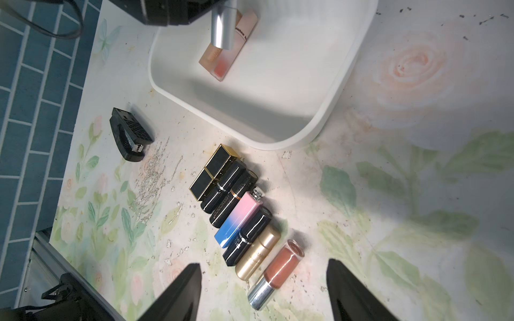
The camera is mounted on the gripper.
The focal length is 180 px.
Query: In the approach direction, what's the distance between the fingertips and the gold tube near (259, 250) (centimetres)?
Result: 8
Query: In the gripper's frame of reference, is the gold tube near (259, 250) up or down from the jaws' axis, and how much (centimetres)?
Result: down by 8
